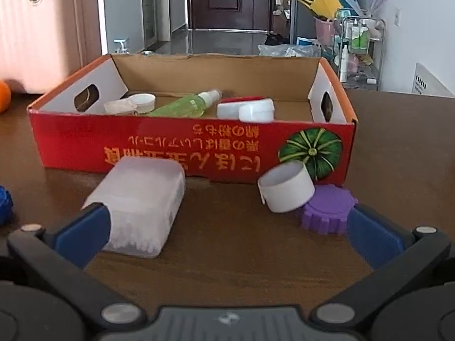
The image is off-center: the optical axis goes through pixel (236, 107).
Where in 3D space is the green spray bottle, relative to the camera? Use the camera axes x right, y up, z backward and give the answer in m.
(-0.054, 0.021, -0.463)
